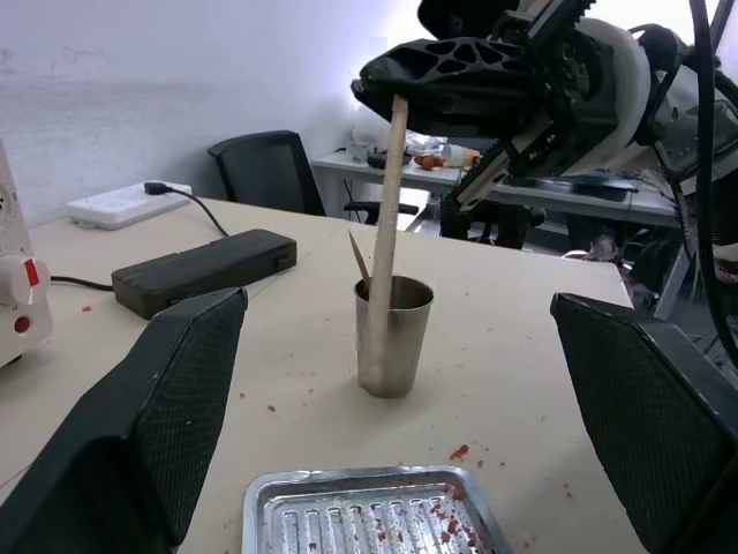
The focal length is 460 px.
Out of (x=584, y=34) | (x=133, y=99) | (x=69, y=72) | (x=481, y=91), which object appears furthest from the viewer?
(x=133, y=99)

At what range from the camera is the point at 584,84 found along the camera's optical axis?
16.9 cm

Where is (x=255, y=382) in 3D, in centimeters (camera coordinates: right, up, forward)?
(-9.2, -8.5, 37.0)

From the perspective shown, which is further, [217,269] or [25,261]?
[217,269]

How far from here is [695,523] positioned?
0.198ft

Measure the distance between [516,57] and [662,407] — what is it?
0.137 metres

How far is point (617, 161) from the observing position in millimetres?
217

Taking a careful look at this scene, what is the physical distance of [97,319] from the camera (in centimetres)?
44.3

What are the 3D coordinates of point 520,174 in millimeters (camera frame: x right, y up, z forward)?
(65, 44, 193)

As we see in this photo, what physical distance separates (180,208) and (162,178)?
0.133 metres

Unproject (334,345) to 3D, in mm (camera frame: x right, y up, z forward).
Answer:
(-31, -64, 429)

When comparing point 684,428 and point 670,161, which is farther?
point 670,161

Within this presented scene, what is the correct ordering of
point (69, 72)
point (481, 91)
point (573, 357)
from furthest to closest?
1. point (69, 72)
2. point (481, 91)
3. point (573, 357)

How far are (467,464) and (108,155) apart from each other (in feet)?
2.564

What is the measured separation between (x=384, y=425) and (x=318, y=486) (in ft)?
0.267

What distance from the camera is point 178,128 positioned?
0.909 metres

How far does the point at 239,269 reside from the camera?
20.47 inches

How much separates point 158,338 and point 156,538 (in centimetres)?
2.9

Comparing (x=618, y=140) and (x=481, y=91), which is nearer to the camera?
(x=481, y=91)

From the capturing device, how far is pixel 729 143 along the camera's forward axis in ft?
0.791

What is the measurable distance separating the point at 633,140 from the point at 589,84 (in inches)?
2.09

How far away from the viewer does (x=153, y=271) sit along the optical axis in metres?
0.476

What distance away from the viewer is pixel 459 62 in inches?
5.73
